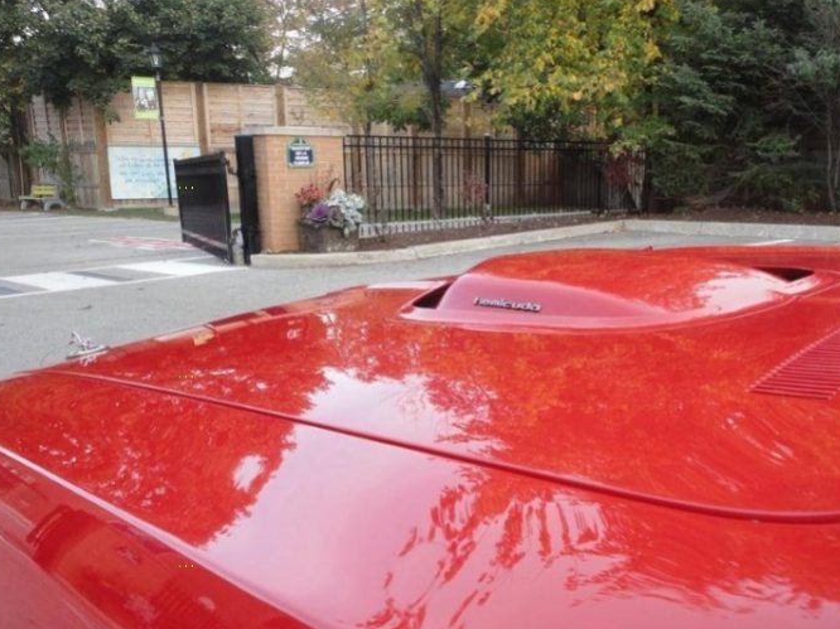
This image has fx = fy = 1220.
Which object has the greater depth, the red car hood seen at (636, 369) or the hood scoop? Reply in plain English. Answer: The hood scoop sits farther back.
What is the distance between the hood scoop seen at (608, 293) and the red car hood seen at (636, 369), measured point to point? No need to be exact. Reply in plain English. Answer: My estimate is 38 centimeters.
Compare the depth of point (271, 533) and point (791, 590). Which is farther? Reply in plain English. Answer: Farther: point (271, 533)
